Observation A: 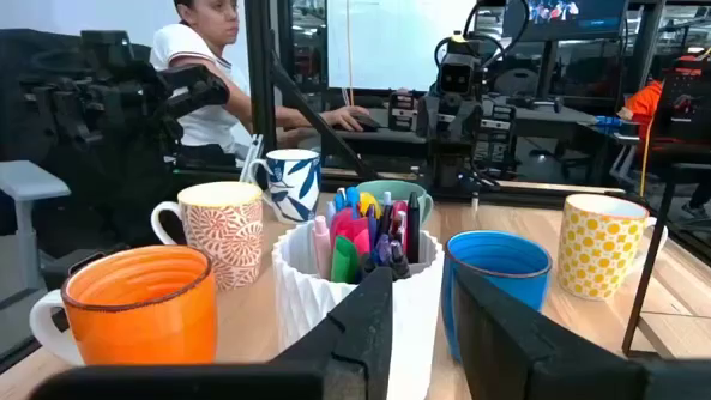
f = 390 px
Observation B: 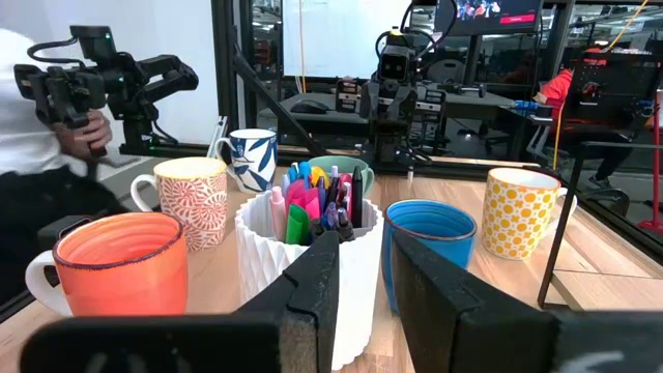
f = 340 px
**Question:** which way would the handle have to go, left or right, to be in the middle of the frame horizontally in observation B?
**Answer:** Right.

